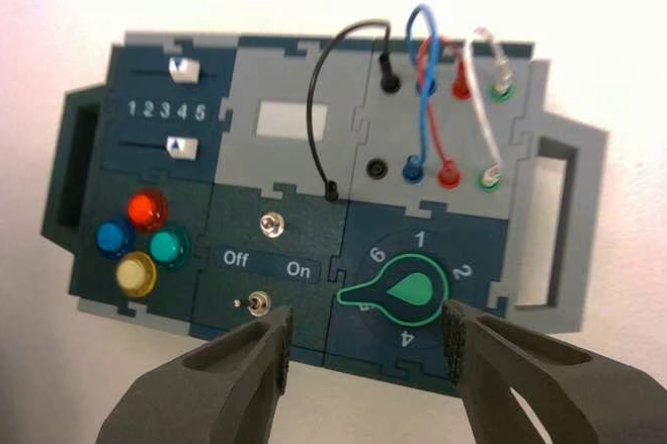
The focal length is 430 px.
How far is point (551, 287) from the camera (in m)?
0.252
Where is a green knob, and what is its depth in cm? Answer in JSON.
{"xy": [403, 288], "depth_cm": 24.5}
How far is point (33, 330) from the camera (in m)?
0.435
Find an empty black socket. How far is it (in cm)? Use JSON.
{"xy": [379, 167], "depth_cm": 27.3}
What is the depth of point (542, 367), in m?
0.087
